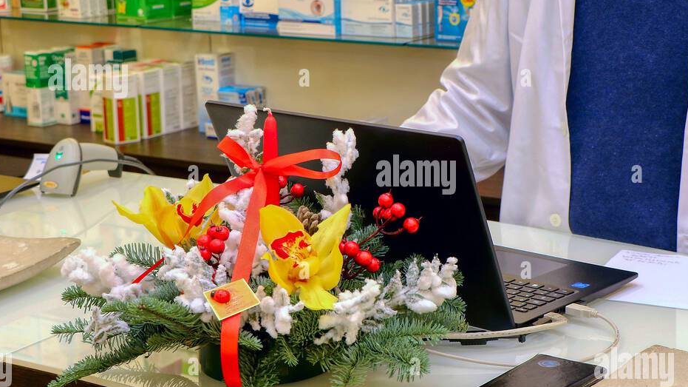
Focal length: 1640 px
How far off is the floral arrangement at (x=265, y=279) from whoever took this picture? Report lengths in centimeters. 145.9cm.
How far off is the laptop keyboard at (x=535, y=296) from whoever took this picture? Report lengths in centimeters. 168.8cm.
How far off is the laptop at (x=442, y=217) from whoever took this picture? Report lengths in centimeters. 155.3cm.
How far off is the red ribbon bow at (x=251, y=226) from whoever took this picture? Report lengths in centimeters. 147.0cm.
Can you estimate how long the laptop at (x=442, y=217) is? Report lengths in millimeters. 413mm.
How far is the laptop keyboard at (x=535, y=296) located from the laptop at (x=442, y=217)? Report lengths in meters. 0.186m.
